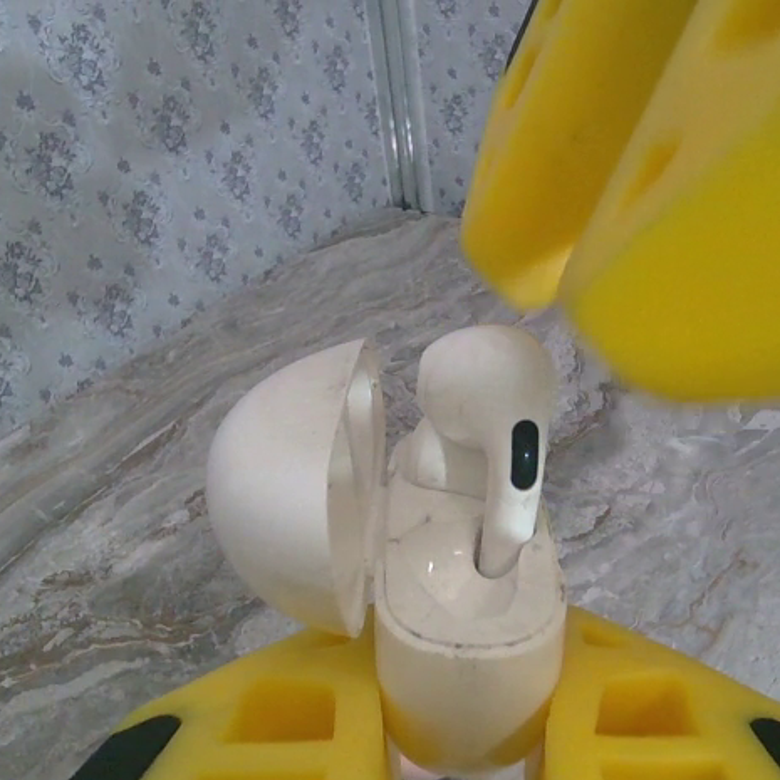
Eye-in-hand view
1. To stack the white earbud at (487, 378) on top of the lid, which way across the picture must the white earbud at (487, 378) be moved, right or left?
Left.
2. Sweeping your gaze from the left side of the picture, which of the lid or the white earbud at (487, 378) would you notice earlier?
The lid.
